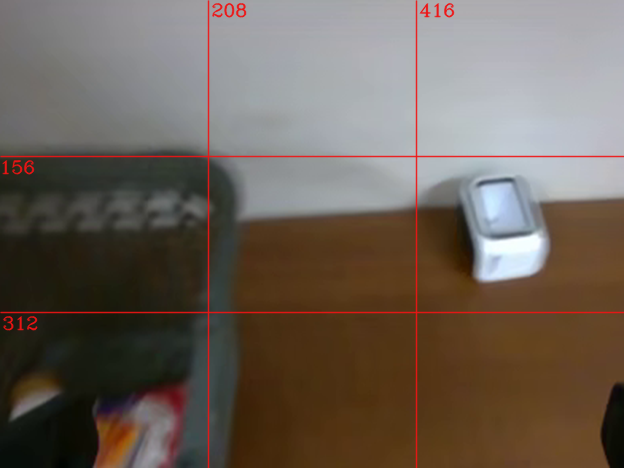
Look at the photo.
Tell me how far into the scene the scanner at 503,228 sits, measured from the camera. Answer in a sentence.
In this image, the depth of the scanner at 503,228 is roughly 25.8 inches.
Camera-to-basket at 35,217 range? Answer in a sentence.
The range from the camera to the basket at 35,217 is 20.2 inches.
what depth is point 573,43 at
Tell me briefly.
By my estimate, point 573,43 is 22.5 inches from the camera.
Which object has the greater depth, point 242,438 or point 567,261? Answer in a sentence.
Between point 242,438 and point 567,261, the more distant from the lens is point 567,261.
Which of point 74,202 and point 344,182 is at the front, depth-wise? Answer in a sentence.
Comparing point 74,202 with point 344,182, the nearer to the camera is point 74,202.
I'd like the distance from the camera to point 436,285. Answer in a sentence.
From the viewpoint of this photo, point 436,285 is 26.9 inches away.
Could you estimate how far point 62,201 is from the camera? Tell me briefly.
Point 62,201 sits 19.6 inches from the camera.
